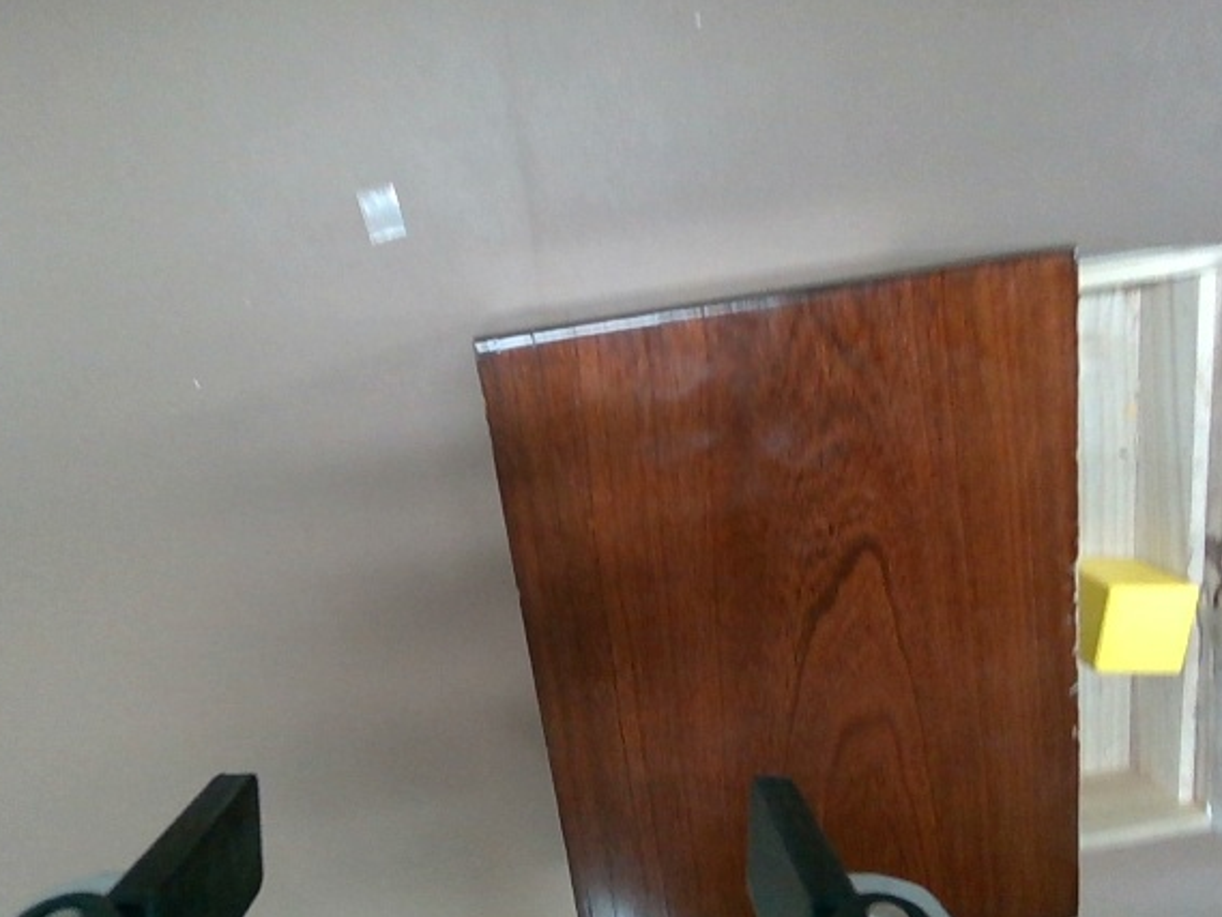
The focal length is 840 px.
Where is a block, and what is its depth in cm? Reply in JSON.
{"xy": [1137, 617], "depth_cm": 43.4}
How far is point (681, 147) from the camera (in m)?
0.524
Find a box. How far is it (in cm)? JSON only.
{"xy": [812, 600], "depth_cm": 37.6}
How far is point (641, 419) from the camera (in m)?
0.353
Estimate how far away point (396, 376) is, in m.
0.551
